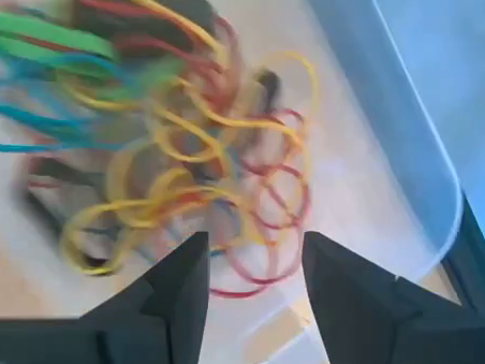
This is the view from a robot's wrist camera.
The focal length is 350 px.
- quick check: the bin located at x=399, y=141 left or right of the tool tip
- For the bin located at x=399, y=141, it's right.
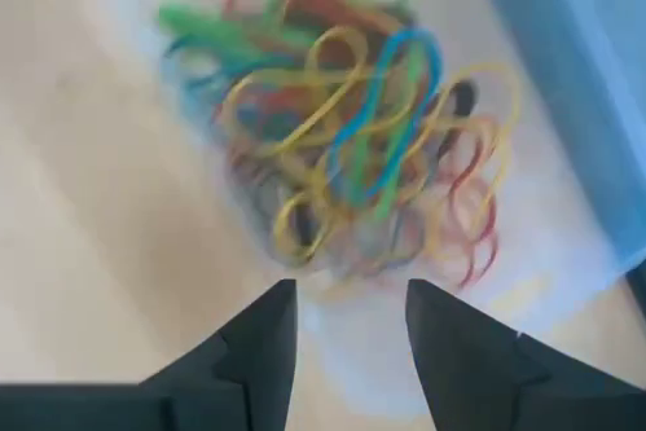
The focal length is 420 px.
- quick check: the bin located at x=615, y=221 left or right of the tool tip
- For the bin located at x=615, y=221, it's right.
